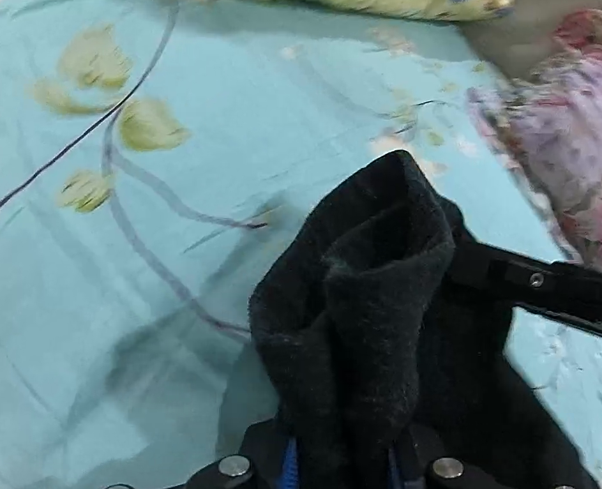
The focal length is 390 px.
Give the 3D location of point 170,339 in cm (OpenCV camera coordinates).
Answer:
(-4.4, 3.1, 12.4)

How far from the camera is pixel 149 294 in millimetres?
127

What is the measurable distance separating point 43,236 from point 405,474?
128mm

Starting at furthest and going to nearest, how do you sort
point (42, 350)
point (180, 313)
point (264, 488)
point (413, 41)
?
point (413, 41) > point (180, 313) > point (42, 350) > point (264, 488)

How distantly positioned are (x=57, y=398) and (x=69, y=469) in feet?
0.071

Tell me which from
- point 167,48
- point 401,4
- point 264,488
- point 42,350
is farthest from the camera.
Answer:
point 401,4

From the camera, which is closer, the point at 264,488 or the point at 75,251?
the point at 264,488

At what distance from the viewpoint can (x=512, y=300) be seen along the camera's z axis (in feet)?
0.454

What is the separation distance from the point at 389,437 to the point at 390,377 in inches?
0.64

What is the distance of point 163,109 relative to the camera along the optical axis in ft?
0.544

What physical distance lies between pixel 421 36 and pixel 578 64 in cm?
21.6

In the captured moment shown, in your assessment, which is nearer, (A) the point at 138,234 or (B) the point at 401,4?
(A) the point at 138,234

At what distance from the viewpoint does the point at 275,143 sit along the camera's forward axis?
0.201 meters

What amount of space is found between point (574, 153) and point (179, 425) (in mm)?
491

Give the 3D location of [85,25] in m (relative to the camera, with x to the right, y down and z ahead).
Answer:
(-0.112, -0.115, 0.157)

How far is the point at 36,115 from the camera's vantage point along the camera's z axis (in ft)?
0.414

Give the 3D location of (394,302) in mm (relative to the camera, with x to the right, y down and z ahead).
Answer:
(21, 13, 87)

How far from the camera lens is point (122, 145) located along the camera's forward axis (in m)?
0.145

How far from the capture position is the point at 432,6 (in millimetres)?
399

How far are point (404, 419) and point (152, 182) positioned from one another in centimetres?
12.3

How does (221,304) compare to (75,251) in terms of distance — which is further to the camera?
(221,304)

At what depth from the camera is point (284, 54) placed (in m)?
0.248

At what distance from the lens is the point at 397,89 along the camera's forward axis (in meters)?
0.323
